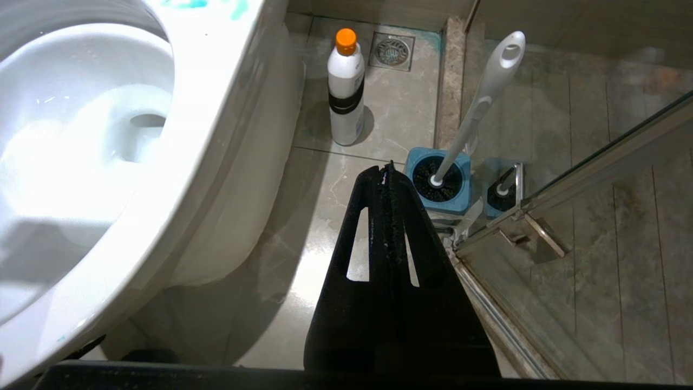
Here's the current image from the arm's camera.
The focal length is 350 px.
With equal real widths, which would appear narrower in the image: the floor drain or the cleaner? The floor drain
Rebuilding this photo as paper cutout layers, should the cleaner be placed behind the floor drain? No
